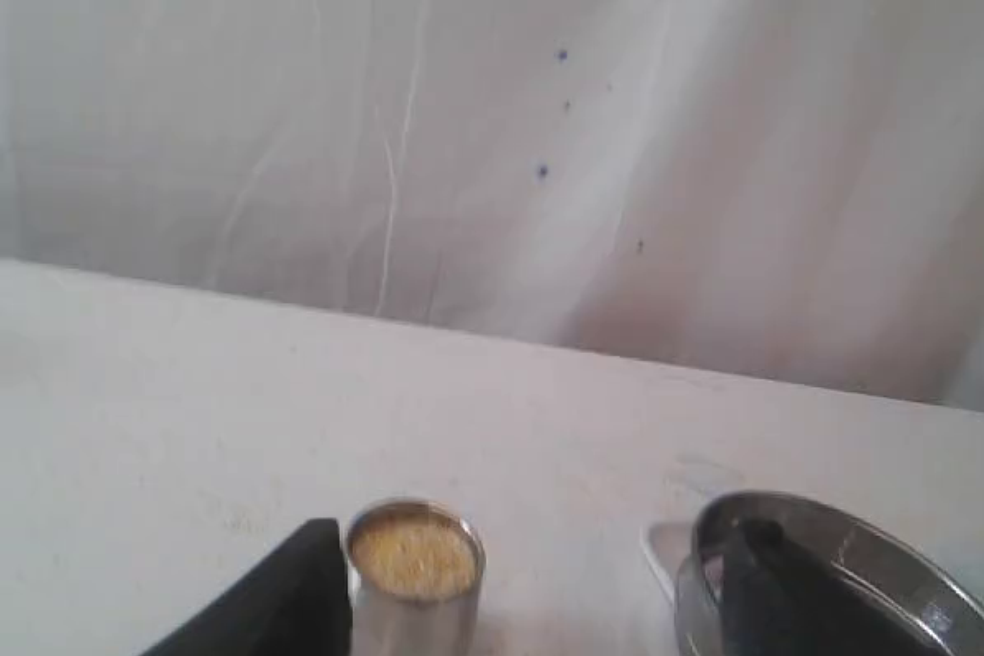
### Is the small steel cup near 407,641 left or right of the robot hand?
left

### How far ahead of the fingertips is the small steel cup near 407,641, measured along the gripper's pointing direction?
roughly 19.1 cm

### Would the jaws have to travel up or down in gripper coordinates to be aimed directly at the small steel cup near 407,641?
down

